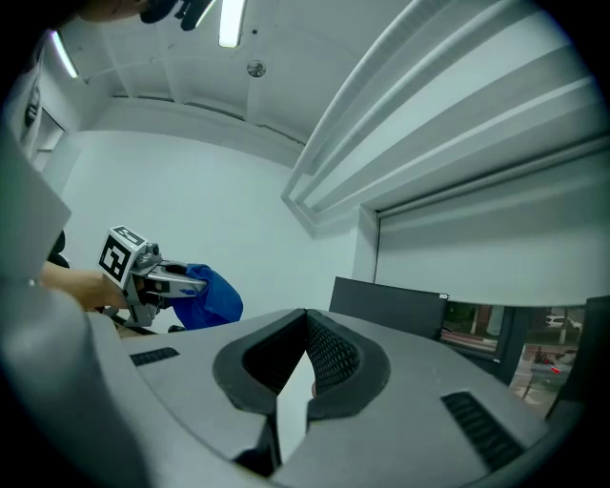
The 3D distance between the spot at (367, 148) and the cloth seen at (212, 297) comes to 122.3 centimetres.
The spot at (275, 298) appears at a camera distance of 147.4 centimetres.
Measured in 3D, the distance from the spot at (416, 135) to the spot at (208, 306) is 108.0 centimetres.
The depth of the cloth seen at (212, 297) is 19.1 centimetres.
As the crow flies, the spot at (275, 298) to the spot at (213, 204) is 121.4 centimetres.
